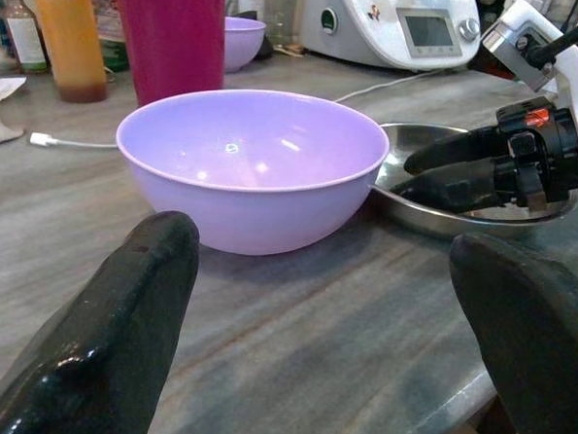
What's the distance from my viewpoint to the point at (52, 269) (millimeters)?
Approximately 202mm.

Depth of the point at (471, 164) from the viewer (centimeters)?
Approximately 22.7cm.

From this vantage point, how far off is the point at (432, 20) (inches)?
Approximately 25.2in.

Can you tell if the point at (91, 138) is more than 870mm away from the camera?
No.

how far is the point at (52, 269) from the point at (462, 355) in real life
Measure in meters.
Approximately 0.204m.

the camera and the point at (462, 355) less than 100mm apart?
No.

